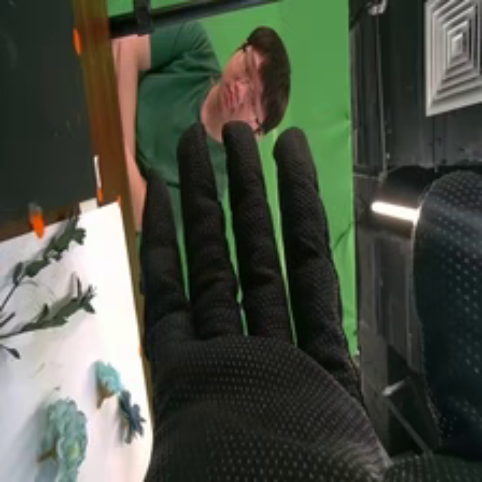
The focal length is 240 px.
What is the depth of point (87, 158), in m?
0.322
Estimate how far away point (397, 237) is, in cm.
270.5
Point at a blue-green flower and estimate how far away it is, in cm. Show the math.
Pixel: (63, 440)
Edges: (44, 437), (85, 443)
Span in the image = sqrt((85 - 44)^2 + (443 - 437)^2) = 41 px
Physical span: about 3.4 cm
Depth = focal length * physical span / span in the image = 240 * 3.4 / 41 = 19.9 cm
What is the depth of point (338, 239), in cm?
164.7
